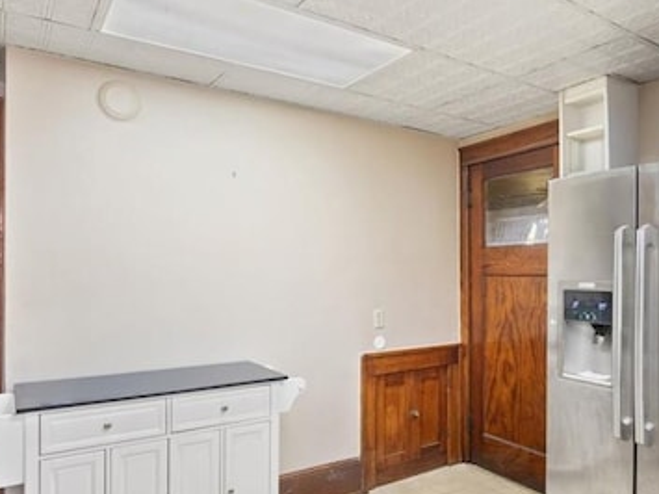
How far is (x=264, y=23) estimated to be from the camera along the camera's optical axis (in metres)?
2.34

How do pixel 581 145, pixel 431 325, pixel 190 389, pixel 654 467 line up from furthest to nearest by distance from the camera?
pixel 431 325
pixel 581 145
pixel 190 389
pixel 654 467

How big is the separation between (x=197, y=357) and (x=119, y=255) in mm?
668

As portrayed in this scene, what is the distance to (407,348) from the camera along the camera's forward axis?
3719 mm

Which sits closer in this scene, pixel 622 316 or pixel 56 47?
pixel 622 316

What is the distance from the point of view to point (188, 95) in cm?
297

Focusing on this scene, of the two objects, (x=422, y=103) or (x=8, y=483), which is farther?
(x=422, y=103)

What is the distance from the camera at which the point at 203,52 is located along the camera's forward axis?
2.57 m

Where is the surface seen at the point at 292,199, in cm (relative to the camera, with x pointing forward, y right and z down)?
(328, -21, -27)

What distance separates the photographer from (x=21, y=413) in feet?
6.79

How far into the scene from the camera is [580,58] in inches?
100

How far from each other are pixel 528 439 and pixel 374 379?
109 cm

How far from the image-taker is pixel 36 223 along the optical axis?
8.40 feet

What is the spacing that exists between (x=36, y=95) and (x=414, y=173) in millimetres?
2308

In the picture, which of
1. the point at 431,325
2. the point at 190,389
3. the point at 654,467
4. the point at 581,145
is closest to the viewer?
the point at 654,467

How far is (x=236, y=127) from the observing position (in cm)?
310

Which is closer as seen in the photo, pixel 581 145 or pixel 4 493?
pixel 4 493

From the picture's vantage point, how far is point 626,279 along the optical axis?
6.76 feet

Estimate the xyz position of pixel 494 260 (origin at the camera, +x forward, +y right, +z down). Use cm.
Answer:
(377, 117, 11)

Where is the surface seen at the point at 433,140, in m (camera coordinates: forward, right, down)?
(3.93, 0.76, -0.76)

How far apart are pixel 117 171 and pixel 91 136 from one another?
19 centimetres

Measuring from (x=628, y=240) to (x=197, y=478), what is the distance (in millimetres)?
2083

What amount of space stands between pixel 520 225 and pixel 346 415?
1711 mm
